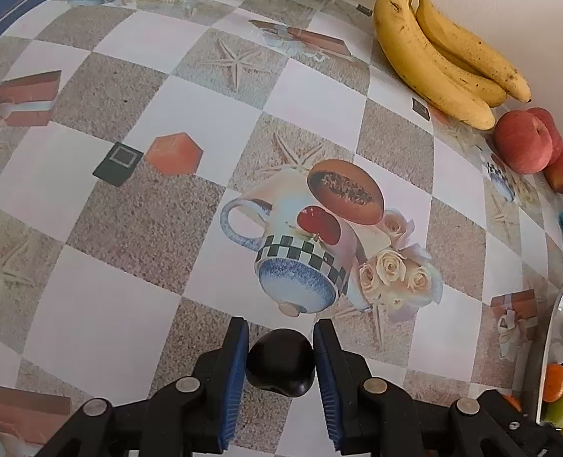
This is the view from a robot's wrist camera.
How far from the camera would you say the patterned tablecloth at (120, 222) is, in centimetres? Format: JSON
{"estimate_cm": 14}
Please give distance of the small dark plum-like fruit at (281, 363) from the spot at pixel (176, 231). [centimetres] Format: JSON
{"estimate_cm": 8}
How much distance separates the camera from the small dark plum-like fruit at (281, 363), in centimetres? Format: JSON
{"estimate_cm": 11}
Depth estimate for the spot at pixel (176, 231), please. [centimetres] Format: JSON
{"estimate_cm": 15}
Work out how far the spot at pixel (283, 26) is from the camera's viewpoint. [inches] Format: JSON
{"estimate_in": 9}
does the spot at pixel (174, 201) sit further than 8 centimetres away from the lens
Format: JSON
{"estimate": true}
